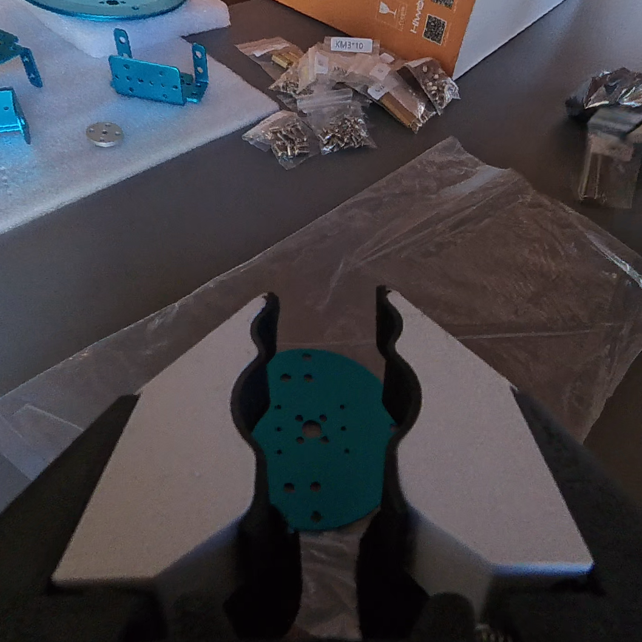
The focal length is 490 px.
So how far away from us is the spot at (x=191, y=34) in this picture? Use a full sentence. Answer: The distance from the camera to the spot at (x=191, y=34) is 38.4 cm.
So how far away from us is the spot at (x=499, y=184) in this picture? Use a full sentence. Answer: The distance from the camera to the spot at (x=499, y=184) is 31.4 cm.
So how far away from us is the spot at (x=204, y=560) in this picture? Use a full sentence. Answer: The distance from the camera to the spot at (x=204, y=560) is 6.5 cm.
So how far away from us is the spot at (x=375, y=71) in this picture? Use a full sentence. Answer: The distance from the camera to the spot at (x=375, y=71) is 33.8 cm.
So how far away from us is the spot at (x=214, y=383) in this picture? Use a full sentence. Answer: The distance from the camera to the spot at (x=214, y=383) is 9.6 cm.
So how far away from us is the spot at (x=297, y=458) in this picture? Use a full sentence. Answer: The distance from the camera to the spot at (x=297, y=458) is 19.3 cm.
